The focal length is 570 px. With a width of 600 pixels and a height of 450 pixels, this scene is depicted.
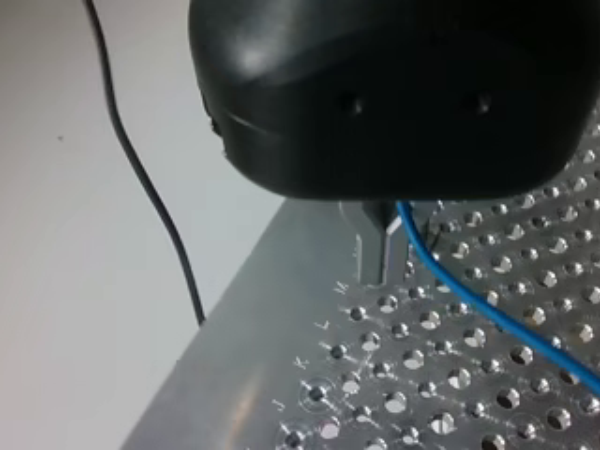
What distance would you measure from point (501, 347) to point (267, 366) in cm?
10.0

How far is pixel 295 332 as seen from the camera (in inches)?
9.91

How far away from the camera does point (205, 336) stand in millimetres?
256

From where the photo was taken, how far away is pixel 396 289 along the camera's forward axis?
25.8cm

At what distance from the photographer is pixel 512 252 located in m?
0.261

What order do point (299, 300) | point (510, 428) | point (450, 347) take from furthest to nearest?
point (299, 300), point (450, 347), point (510, 428)

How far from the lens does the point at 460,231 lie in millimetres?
272

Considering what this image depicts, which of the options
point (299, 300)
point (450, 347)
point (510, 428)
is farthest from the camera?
point (299, 300)

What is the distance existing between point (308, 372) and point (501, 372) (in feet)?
0.264

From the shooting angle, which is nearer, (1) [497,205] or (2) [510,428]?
(2) [510,428]

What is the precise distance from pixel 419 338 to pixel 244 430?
8.2cm

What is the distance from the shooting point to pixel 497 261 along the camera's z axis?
262mm

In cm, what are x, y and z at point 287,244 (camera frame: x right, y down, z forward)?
(-0.6, 1.0, 28.0)

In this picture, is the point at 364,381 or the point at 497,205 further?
the point at 497,205

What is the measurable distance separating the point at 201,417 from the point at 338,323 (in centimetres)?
6.9

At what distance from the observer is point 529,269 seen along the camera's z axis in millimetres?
255

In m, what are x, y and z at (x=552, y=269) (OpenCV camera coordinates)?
(0.115, 0.020, 0.253)

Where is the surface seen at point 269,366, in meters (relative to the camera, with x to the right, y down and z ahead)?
(-0.013, 0.061, 0.244)

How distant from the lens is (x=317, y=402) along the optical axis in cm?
23.2

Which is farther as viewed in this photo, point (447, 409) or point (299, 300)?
point (299, 300)

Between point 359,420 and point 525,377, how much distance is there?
71mm

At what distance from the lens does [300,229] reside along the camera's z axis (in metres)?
0.285
